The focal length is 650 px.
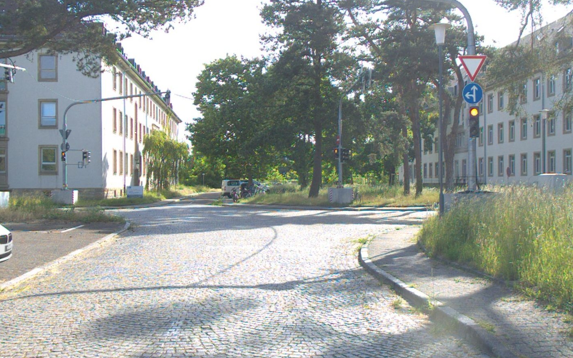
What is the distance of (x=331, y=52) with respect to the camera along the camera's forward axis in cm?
4517

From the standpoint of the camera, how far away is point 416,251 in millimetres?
14283

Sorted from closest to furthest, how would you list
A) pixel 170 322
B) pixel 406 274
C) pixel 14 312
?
pixel 170 322 → pixel 14 312 → pixel 406 274

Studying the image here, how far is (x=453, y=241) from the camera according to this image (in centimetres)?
1254

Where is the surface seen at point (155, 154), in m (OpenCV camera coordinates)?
(-14.07, -2.49, 69.79)

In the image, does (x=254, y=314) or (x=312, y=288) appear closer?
(x=254, y=314)

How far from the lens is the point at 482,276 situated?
10113mm

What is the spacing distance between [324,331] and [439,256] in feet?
20.4

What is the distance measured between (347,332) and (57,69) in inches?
1910

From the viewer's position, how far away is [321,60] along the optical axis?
48975 mm

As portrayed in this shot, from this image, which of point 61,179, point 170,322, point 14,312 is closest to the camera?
point 170,322

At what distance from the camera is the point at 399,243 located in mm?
15860

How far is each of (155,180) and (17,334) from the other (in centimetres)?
6391

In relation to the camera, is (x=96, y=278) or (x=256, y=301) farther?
(x=96, y=278)

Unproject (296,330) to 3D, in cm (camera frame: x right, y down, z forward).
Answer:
(10, 152, 687)

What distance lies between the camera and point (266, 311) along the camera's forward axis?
7826mm

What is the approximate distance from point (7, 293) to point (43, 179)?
4337 centimetres

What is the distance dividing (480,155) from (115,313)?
252 feet

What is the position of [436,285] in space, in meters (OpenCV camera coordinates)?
(2.13, 1.45, 9.40)

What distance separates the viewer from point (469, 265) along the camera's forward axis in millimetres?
10789

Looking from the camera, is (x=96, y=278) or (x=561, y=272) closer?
(x=561, y=272)

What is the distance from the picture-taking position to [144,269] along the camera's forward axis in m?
11.8

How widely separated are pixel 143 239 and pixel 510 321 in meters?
13.0
